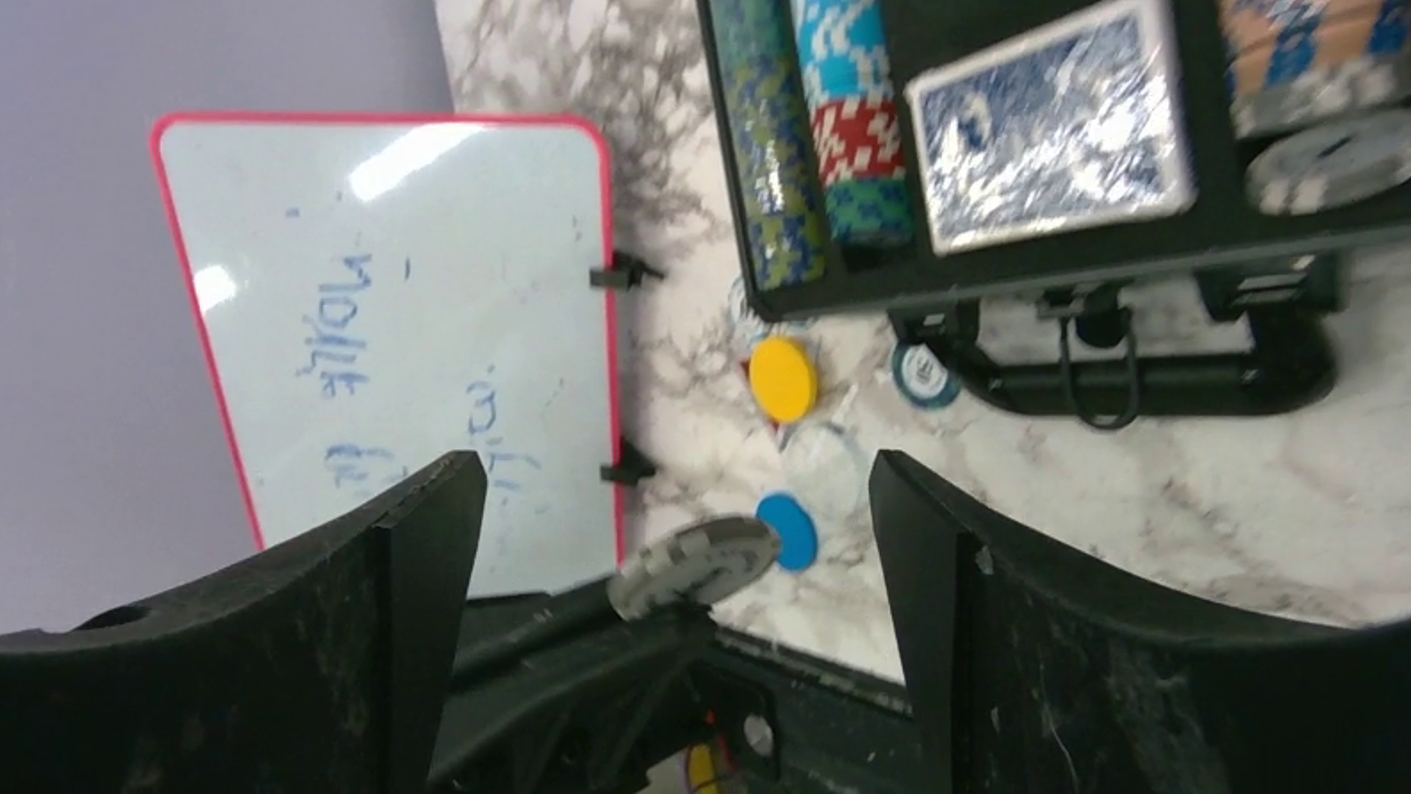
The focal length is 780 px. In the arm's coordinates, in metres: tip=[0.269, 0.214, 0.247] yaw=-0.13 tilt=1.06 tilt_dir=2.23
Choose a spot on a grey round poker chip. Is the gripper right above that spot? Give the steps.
Grey round poker chip: pixel (1340, 161)
Where the gripper would land: (1171, 340)
Gap right in the picture: about 0.056 m
Gap up in the picture: about 0.059 m
Picture right, in the arm's axes = (cos(yaw), sin(yaw)) = (cos(-0.13), sin(-0.13)) = (0.992, -0.130)
Picture up, in the arm's axes = (-sin(yaw), cos(yaw)) = (0.130, 0.992)
Move = gap right * picture right + gap up * picture up = 0.056 * (0.992, -0.130) + 0.059 * (0.130, 0.992) = (0.063, 0.051) m
New position = tip + move = (0.269, 0.214) + (0.063, 0.051) = (0.332, 0.265) m
Length of the move = sqrt(0.063^2 + 0.051^2) = 0.081 m
Lined up (within 0.02 m)? 0.081 >= 0.02, so no
